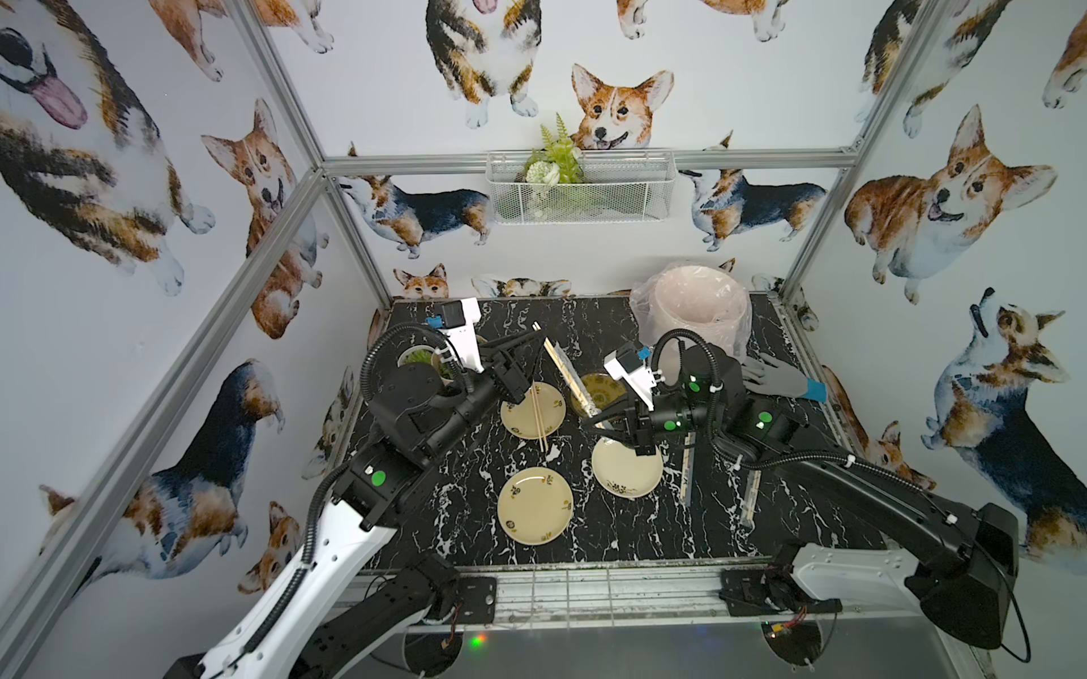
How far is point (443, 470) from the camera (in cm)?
91.3
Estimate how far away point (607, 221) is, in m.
0.934
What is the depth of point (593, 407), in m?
0.620
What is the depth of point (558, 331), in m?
1.168
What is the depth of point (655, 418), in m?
0.585
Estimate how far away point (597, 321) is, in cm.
119.3
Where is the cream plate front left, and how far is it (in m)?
(534, 502), 0.857 m
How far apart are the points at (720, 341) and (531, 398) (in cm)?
44.7
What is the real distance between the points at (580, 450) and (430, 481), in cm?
52.1
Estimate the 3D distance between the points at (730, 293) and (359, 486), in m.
0.793
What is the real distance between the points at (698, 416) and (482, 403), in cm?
28.9
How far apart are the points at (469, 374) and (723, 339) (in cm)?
53.2
